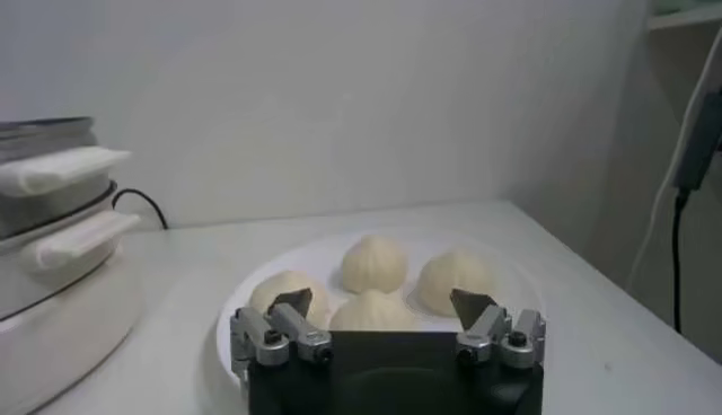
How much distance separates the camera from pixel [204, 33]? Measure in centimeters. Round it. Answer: around 56 cm
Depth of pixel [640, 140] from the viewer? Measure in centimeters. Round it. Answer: around 65 cm
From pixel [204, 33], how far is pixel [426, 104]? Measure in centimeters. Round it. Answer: around 37 cm
